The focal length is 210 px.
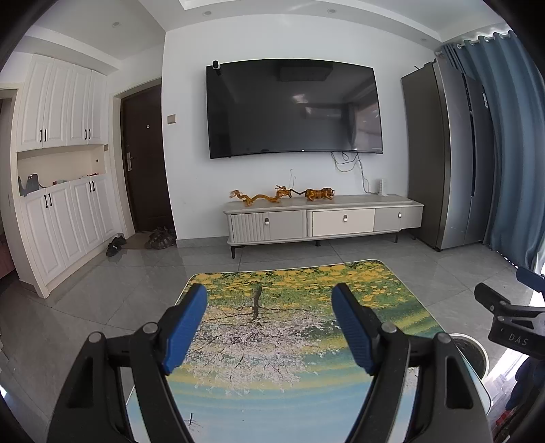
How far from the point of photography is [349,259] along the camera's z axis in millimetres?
1546

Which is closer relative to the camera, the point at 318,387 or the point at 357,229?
the point at 318,387

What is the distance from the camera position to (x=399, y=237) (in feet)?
6.055

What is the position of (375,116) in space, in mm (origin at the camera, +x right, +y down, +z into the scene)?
(976, -1052, 1551)

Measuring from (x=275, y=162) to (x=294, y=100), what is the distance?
0.582 metres

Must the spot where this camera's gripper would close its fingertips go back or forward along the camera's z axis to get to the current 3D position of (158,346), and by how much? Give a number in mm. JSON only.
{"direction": "back", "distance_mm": 66}

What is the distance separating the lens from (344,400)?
217mm

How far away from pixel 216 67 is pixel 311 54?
0.883 metres

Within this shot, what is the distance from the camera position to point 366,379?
244 millimetres

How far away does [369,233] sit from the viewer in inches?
66.32

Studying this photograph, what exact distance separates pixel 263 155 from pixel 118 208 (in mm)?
2069

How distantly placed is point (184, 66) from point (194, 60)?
112mm

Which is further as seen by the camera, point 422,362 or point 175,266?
point 175,266

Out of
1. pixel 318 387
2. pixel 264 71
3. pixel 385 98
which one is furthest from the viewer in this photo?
pixel 385 98

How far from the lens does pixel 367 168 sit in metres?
1.789

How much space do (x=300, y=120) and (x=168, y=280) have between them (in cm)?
166.6

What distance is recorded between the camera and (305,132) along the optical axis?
162.2cm

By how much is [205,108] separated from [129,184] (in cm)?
161.4

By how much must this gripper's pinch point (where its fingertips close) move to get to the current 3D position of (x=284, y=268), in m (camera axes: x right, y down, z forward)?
(0.106, 0.249, 1.387)

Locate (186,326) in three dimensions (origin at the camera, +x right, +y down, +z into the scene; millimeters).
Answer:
(-37, 43, 81)

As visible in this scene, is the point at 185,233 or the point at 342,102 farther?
the point at 185,233

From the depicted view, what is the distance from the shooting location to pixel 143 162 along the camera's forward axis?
227.5cm

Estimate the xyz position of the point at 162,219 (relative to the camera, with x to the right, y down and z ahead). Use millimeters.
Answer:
(-1406, -132, 2504)

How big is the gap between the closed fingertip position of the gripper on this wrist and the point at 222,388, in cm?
26.2

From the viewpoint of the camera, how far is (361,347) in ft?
0.227

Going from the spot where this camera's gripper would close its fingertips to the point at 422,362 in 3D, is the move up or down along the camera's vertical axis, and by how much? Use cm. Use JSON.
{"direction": "down", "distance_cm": 2.0}

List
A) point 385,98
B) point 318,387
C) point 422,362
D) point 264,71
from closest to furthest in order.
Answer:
point 422,362
point 318,387
point 264,71
point 385,98
